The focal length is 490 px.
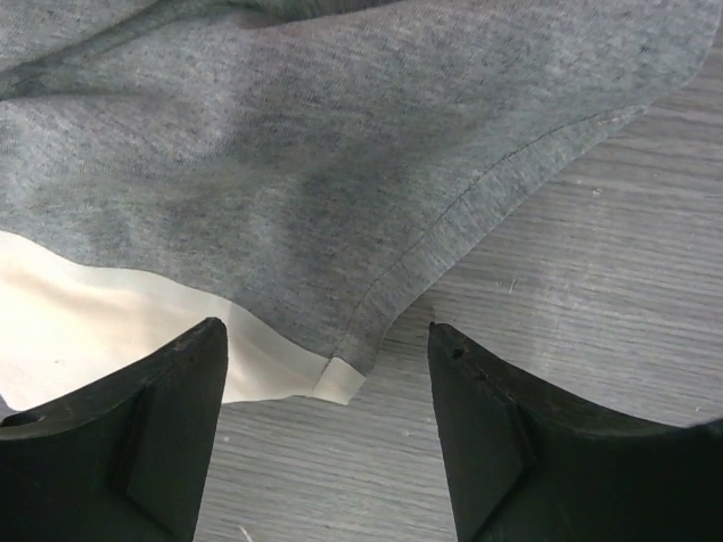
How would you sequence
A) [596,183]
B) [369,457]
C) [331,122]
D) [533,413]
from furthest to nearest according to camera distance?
1. [369,457]
2. [596,183]
3. [331,122]
4. [533,413]

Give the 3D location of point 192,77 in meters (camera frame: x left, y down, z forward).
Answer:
(0.036, -0.042, 0.104)

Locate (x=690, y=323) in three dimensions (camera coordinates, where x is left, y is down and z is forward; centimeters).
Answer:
(-9.9, 1.6, 15.3)

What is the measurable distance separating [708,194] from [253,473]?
6.71 inches

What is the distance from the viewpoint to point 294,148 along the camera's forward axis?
4.20 inches

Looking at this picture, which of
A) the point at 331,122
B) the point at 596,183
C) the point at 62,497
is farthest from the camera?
the point at 596,183

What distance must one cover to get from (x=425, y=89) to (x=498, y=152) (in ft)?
0.145

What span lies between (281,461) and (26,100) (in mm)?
136

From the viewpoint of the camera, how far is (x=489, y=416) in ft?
0.306

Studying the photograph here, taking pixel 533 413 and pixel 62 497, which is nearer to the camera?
pixel 62 497

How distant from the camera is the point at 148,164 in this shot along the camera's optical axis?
107 mm

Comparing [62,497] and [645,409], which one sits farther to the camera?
[645,409]

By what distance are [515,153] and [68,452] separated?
0.406 feet

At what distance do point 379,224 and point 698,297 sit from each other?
0.318 feet

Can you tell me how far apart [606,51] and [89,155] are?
0.357 ft

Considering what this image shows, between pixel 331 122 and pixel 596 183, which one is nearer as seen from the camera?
pixel 331 122

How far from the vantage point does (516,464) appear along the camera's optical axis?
0.262 ft

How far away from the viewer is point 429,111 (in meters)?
0.101

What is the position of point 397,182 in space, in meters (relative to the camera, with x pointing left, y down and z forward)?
(-0.010, -0.025, 0.141)

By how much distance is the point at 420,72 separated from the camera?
0.312 ft

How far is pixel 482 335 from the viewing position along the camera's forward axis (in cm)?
15.7

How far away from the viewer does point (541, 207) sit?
5.71 inches

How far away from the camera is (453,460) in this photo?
120 millimetres
